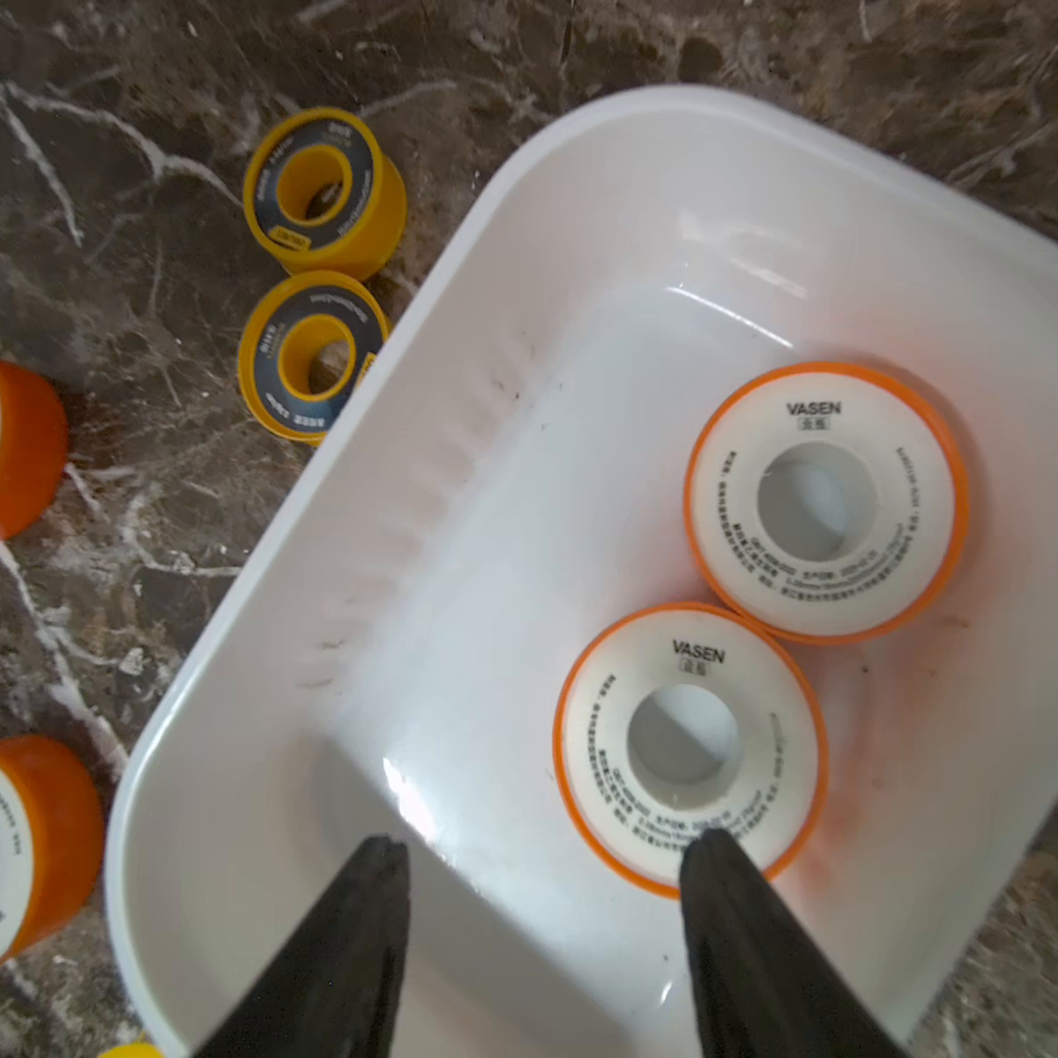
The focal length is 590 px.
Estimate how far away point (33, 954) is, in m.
0.218
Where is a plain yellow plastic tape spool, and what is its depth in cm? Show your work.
Pixel: (321, 185)
Edges: (274, 128), (374, 272)
Apparent span = sqrt((374 - 274)^2 + (272 - 128)^2) = 175 px
Physical span ≈ 6.1 cm
Distance = focal length * physical span / apparent span = 590 * 6.1 / 175 = 20.6 cm
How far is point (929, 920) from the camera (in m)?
0.115
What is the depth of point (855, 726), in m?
0.171
